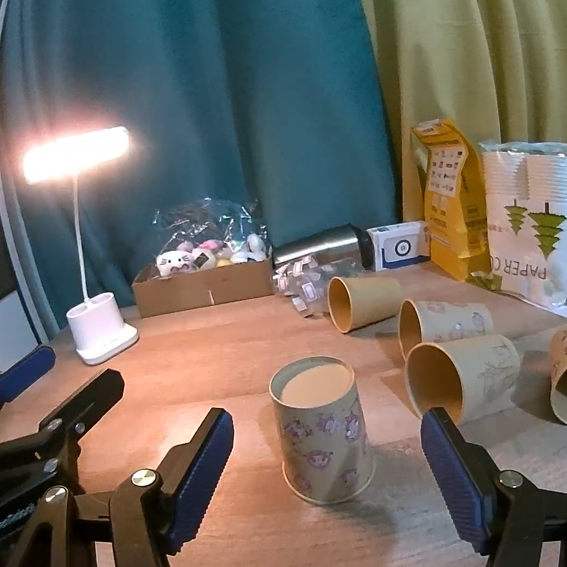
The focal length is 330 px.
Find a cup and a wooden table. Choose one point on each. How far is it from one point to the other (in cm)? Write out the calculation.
Cup: pixel (322, 434), depth ≈ 18.4 cm
Wooden table: pixel (235, 348), depth ≈ 41.7 cm
Difference in the image plane ≈ 12.0 cm
Depth difference = 41.7 − 18.4 = 23.3 cm
Straight-line distance = √(difference in the image plane² + depth difference²) = √(12.0² + 23.3²) = 26.2 cm
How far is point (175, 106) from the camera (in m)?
0.466
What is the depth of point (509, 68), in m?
0.449
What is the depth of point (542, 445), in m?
0.210
